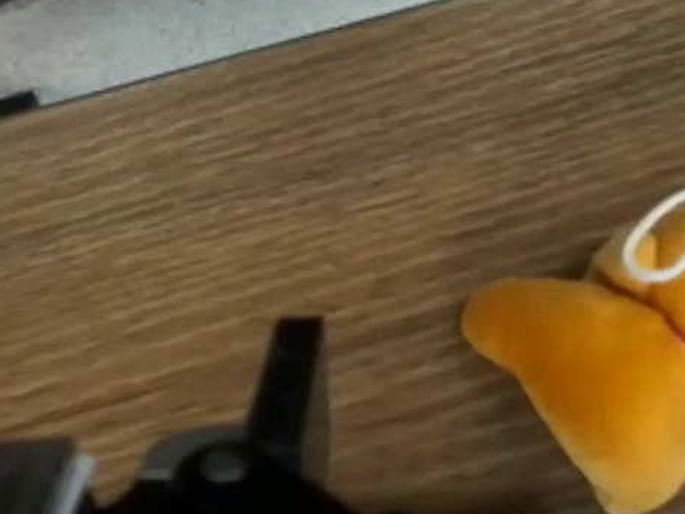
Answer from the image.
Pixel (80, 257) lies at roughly 23.5 centimeters from the camera.
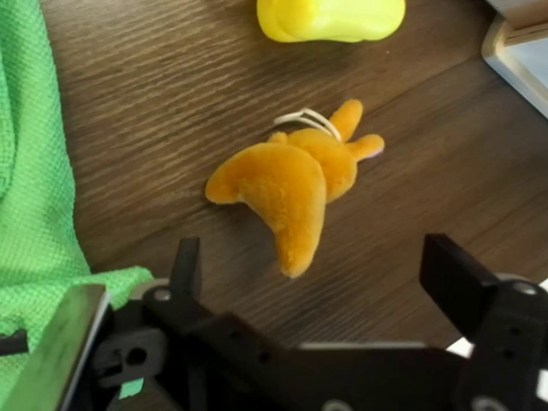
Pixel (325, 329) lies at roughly 23.7 centimeters from the camera.
